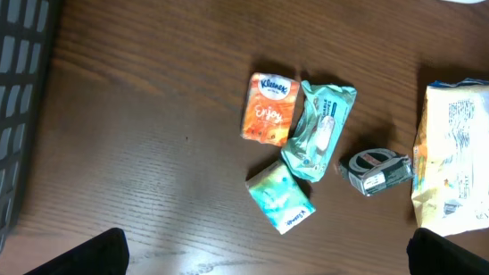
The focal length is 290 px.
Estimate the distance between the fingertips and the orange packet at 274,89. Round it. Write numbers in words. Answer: Nine inches
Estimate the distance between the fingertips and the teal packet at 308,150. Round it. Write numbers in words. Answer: Nine inches
